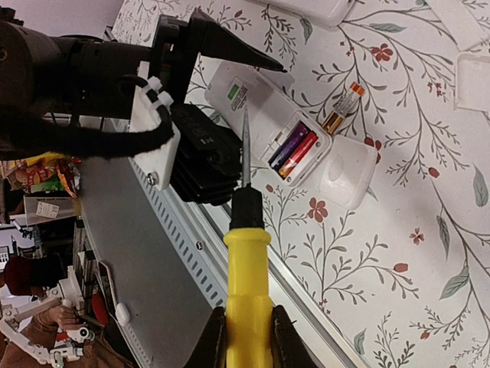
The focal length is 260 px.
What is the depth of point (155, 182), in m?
0.128
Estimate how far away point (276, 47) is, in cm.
21.7
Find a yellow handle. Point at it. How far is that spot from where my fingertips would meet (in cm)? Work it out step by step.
Where the fingertips would meet: at (250, 316), depth ~ 9.3 cm
Yellow handle: at (249, 304), depth ~ 8.2 cm
Ahead = object depth - fingertip depth = 8.2 - 9.3 = -1.1 cm
Right of the fingertips ~ 0.0 cm
Down from the fingertips ~ -1.1 cm
Total distance = sqrt(ahead**2 + right**2 + down**2) = sqrt((-1.1)**2 + 0.0**2 + (-1.1)**2) = 1.6 cm
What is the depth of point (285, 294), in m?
0.224
